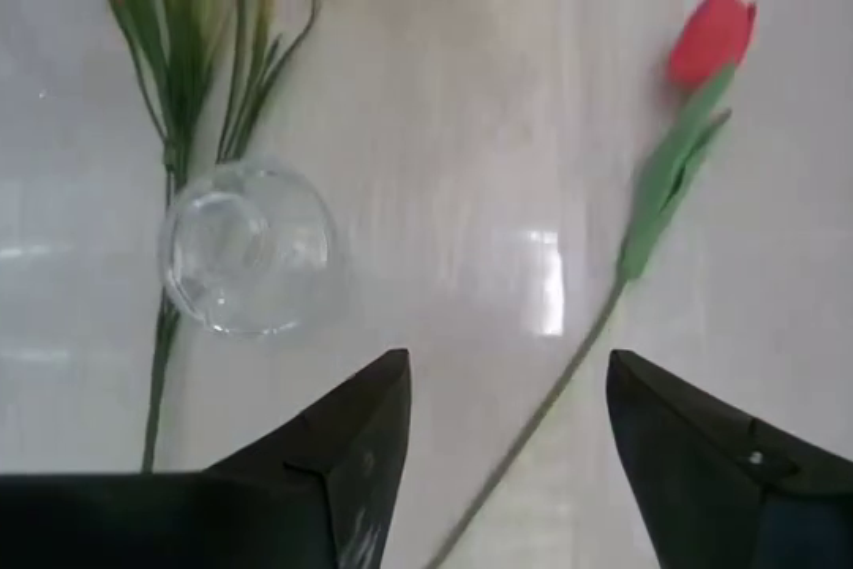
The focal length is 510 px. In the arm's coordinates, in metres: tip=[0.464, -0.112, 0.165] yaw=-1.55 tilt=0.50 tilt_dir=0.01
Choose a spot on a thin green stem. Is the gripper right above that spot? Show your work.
Thin green stem: pixel (588, 342)
Spot straight below the gripper: (478, 363)
Gap right in the image: about 0.058 m
Gap up in the image: about 0.011 m
Image right, in the arm's axes = (cos(yaw), sin(yaw)) = (cos(-1.55), sin(-1.55)) = (0.021, -1.000)
Image up, in the arm's axes = (-sin(yaw), cos(yaw)) = (1.000, 0.021)
Move = gap right * image right + gap up * image up = 0.058 * (0.021, -1.000) + 0.011 * (1.000, 0.021) = (0.012, -0.058) m
Goal = tip + move = (0.464, -0.112) + (0.012, -0.058) = (0.476, -0.170) m
Length of the move = sqrt(0.012^2 + (-0.058)^2) = 0.059 m
Lined up (within 0.02 m)? 0.059 >= 0.02, so no
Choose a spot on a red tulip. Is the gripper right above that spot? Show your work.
Red tulip: pixel (714, 40)
Spot straight below the gripper: (478, 363)
Gap right in the image: about 0.115 m
Gap up in the image: about 0.158 m
Image right, in the arm's axes = (cos(yaw), sin(yaw)) = (cos(-1.55), sin(-1.55)) = (0.021, -1.000)
Image up, in the arm's axes = (-sin(yaw), cos(yaw)) = (1.000, 0.021)
Move = gap right * image right + gap up * image up = 0.115 * (0.021, -1.000) + 0.158 * (1.000, 0.021) = (0.160, -0.112) m
Goal = tip + move = (0.464, -0.112) + (0.160, -0.112) = (0.624, -0.224) m
Length of the move = sqrt(0.160^2 + (-0.112)^2) = 0.195 m
Lined up (within 0.02 m)? 0.195 >= 0.02, so no
